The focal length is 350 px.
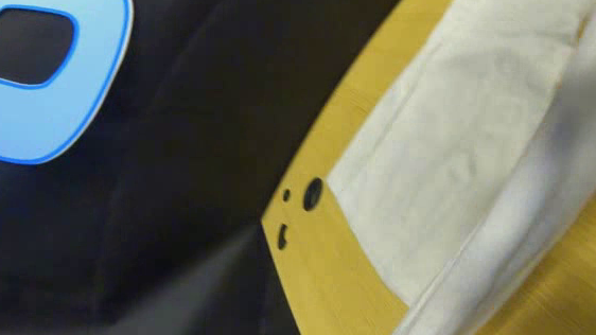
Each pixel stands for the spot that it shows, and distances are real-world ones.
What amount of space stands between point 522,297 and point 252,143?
1.537ft

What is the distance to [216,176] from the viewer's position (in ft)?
1.829

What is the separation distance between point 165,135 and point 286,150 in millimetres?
223

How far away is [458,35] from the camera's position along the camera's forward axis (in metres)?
0.350

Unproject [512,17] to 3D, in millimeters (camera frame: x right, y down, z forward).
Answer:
(220, -206, 292)

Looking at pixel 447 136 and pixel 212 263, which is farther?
pixel 212 263

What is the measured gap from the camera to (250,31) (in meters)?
0.454

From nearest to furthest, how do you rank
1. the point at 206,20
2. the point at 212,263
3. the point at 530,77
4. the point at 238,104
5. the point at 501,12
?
1. the point at 530,77
2. the point at 501,12
3. the point at 206,20
4. the point at 238,104
5. the point at 212,263

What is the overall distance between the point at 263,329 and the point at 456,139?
0.531 m

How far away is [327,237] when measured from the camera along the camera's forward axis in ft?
1.464

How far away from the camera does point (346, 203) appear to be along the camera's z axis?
1.408 ft

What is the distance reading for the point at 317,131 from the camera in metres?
0.595

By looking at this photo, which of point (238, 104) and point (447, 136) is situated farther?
point (238, 104)

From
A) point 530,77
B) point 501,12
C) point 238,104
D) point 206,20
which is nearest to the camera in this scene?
point 530,77

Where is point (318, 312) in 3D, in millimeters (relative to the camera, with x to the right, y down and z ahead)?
(21, 211, 402)

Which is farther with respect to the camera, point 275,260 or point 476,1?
point 275,260

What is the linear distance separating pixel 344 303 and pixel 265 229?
296 millimetres

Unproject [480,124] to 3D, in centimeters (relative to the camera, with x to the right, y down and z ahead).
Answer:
(16.7, -5.2, 28.3)

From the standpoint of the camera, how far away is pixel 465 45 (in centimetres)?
33.4

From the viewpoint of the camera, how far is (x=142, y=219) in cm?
51.0

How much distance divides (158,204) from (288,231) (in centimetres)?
22.3

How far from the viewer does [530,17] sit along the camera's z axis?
0.271m

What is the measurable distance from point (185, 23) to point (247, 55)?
112mm
